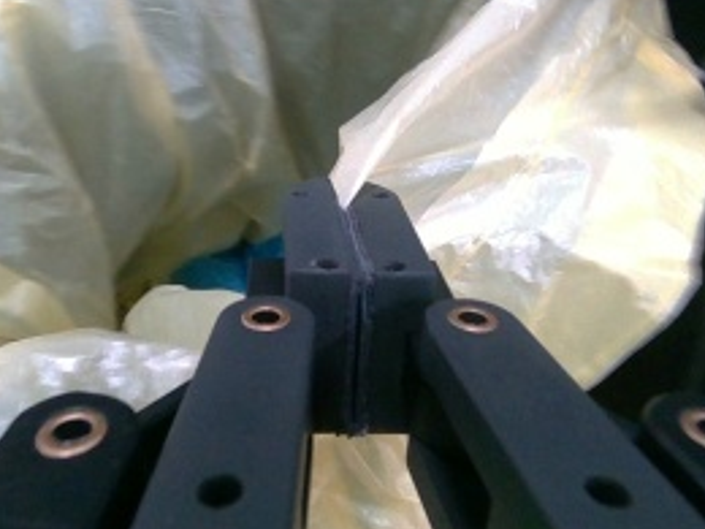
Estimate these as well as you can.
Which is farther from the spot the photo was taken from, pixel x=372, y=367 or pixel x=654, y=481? Pixel x=372, y=367
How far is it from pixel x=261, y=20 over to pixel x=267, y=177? 0.074 m
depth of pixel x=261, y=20 0.251 m
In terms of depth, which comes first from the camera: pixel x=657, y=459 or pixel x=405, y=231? Pixel x=657, y=459
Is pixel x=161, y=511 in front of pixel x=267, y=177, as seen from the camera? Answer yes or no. Yes
